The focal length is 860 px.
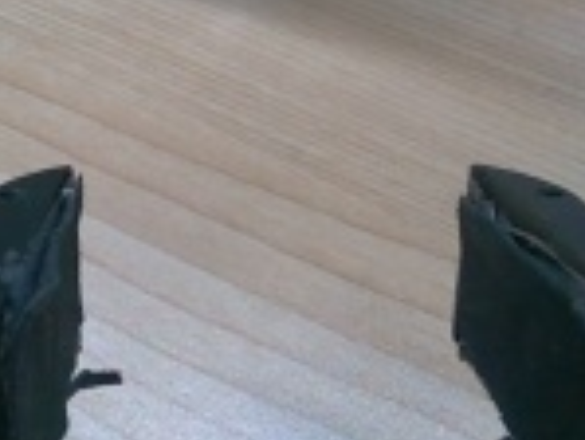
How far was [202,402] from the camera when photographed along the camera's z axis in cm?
14.6

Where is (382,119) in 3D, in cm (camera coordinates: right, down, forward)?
(1.8, -2.1, 18.2)

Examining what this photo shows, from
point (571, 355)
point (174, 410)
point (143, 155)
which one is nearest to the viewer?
point (571, 355)

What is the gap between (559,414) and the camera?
0.083 metres

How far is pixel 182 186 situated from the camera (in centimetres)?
17.3

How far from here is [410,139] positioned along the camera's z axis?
179mm

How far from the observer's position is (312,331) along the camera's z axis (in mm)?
154

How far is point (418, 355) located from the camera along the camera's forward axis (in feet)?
0.495

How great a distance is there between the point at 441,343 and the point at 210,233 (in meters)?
0.048

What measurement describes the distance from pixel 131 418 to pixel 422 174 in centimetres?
7.4

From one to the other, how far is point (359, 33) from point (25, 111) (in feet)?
0.257

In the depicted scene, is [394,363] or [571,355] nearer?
[571,355]

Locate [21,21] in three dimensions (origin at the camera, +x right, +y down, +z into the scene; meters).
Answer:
(-0.067, -0.049, 0.204)

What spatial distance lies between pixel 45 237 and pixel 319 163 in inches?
3.90

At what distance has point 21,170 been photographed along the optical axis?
177 mm

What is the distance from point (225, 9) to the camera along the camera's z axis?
0.204 m

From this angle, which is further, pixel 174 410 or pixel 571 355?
pixel 174 410

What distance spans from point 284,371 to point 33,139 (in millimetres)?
77

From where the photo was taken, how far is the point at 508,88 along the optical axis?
0.610 feet

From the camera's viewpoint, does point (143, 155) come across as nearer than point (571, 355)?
No

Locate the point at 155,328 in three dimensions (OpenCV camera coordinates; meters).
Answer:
(-0.025, 0.020, 0.155)

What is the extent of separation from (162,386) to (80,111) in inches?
2.75

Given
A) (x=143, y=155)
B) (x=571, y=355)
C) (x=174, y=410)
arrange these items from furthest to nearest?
(x=143, y=155), (x=174, y=410), (x=571, y=355)
